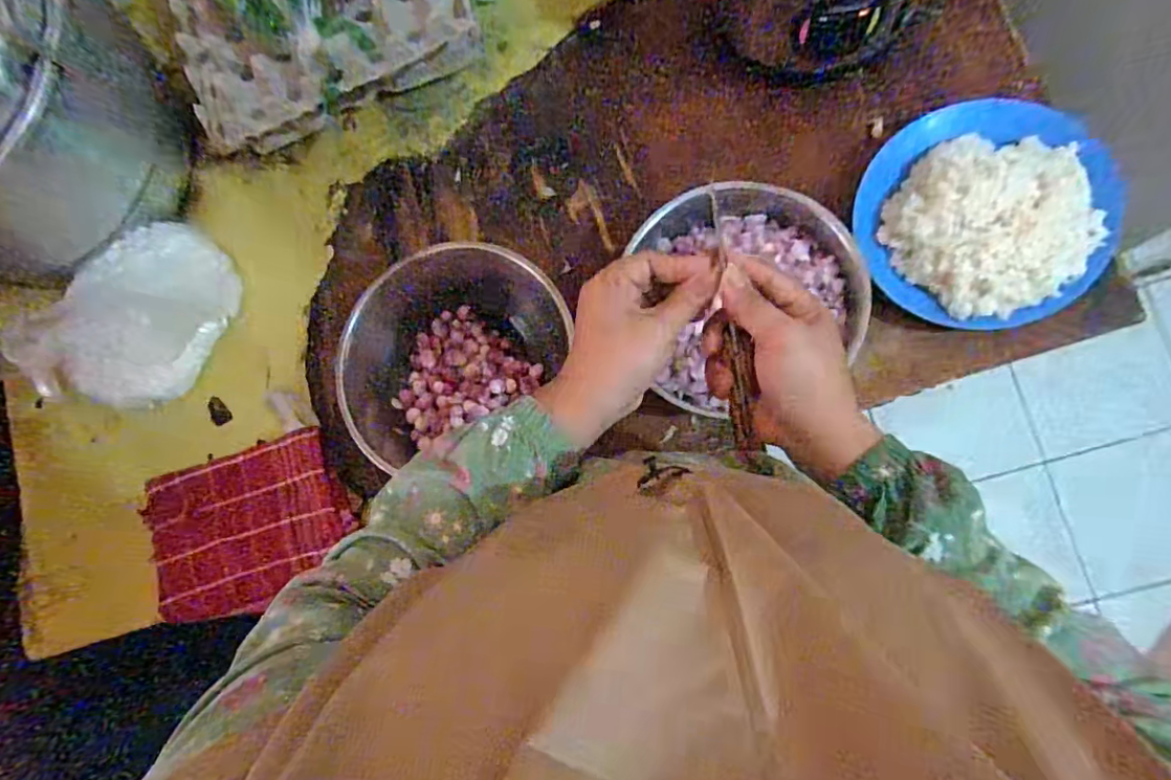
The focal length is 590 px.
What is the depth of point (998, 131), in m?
0.506
